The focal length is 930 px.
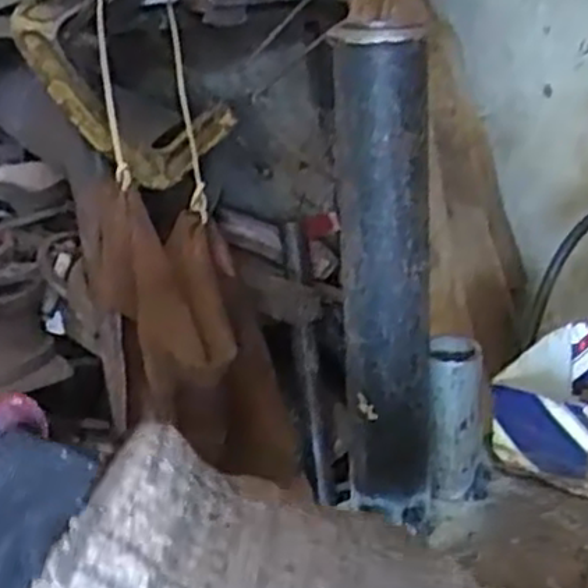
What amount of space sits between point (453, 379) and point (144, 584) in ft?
1.245

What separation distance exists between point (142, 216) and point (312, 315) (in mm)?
294

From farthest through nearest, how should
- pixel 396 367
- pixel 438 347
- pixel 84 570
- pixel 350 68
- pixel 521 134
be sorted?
1. pixel 521 134
2. pixel 438 347
3. pixel 396 367
4. pixel 350 68
5. pixel 84 570

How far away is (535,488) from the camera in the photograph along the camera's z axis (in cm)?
59.9

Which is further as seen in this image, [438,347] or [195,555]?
[438,347]

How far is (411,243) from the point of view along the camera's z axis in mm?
502

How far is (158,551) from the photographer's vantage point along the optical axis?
0.209 m

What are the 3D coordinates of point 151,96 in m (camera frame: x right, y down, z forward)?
(-0.231, -0.321, 1.542)

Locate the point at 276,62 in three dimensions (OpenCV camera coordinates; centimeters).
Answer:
(-2.5, -34.6, 140.1)

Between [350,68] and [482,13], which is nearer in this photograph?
[350,68]

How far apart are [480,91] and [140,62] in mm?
553

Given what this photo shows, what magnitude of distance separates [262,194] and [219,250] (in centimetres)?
54.1

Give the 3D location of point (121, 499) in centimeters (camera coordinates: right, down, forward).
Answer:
(-3.8, 4.6, 21.0)

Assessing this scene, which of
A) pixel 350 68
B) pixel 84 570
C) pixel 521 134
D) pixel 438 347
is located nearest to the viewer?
pixel 84 570

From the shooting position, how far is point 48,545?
20.9cm

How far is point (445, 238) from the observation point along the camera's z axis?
3.524 feet

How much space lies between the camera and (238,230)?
1504 millimetres

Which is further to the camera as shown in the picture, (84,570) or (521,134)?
(521,134)

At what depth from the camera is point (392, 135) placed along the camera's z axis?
0.485 metres

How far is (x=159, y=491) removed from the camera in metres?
0.216

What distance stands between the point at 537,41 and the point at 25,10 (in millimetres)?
595

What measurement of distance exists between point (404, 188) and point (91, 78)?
2.232 feet

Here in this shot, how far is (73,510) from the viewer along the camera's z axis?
21.0cm
